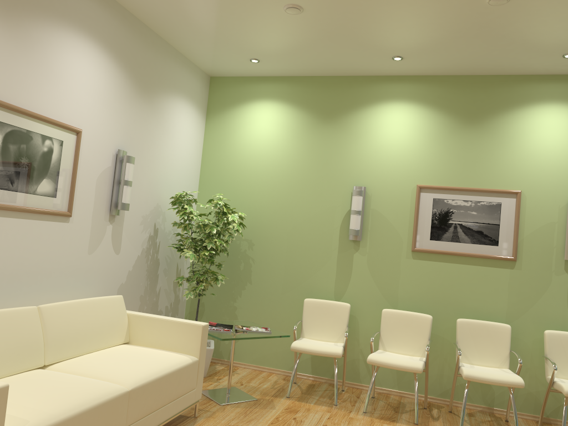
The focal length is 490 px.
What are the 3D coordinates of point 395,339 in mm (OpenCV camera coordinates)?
(1094, 1241, 4838)

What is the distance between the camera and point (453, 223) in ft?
16.4

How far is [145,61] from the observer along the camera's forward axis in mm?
4647

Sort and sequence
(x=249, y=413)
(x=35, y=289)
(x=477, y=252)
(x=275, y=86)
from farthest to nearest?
(x=275, y=86) → (x=477, y=252) → (x=249, y=413) → (x=35, y=289)

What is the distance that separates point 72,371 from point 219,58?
3520 mm

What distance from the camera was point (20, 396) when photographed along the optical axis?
255cm

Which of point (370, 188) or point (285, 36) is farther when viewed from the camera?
point (370, 188)

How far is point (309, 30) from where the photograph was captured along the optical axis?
4.40 meters

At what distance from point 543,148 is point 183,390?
13.1ft

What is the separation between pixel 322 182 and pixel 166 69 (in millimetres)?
2022

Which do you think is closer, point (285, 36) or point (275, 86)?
point (285, 36)

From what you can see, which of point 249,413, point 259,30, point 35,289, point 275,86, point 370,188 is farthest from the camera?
point 275,86

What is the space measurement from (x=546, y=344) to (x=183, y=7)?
4402 mm

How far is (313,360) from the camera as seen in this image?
5.31 m

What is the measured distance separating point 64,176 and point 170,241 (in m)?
1.74

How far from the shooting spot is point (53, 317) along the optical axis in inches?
129

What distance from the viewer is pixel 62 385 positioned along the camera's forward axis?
9.14ft

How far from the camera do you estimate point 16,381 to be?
9.12 feet

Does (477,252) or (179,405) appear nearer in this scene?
(179,405)

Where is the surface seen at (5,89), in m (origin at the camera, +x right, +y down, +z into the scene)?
(-1.81, -0.81, 3.20)

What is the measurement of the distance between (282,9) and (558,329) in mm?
3866

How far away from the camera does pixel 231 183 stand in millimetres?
5762

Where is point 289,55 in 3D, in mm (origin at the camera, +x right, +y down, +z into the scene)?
(60, -1610, 5038)
